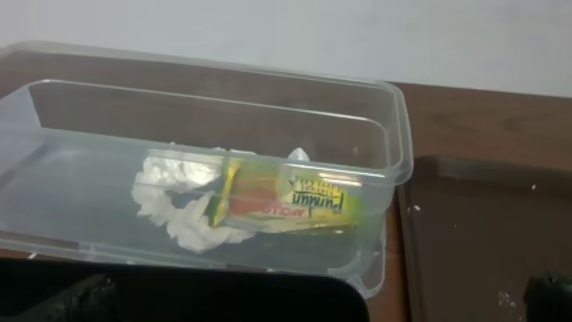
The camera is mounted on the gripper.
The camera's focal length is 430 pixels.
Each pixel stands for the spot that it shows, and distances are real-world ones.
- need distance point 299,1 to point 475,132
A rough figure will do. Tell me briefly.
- Close to 28 cm.
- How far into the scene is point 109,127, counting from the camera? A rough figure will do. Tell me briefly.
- About 41 cm from the camera.
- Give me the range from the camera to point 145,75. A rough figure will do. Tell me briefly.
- Roughly 38 cm.
